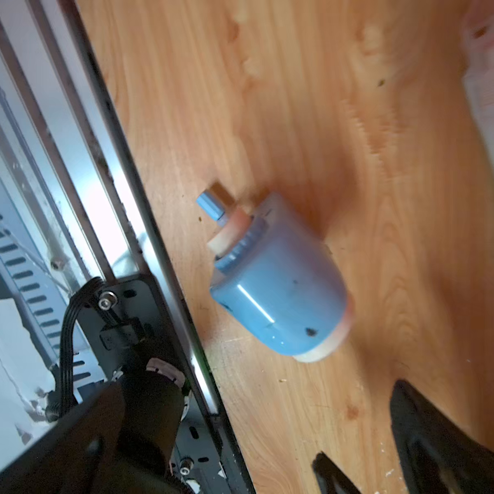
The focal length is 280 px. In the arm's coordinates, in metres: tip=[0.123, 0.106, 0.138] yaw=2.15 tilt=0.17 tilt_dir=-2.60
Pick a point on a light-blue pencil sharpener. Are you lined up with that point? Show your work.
Light-blue pencil sharpener: at (278, 283)
Spot straight below the gripper: (250, 325)
Gap right in the picture: about 0.012 m
Gap up in the picture: about 0.021 m
Picture right, in the arm's axes = (cos(yaw), sin(yaw)) = (cos(2.15), sin(2.15)) = (-0.547, 0.837)
Picture up, in the arm's axes = (-sin(yaw), cos(yaw)) = (-0.837, -0.547)
Move = gap right * picture right + gap up * picture up = 0.012 * (-0.547, 0.837) + 0.021 * (-0.837, -0.547) = (-0.024, -0.001) m
Goal = tip + move = (0.123, 0.106) + (-0.024, -0.001) = (0.099, 0.105) m
Distance to move = sqrt((-0.024)^2 + (-0.001)^2) = 0.024 m
Lined up (within 0.02 m)? 0.024 >= 0.02, so no
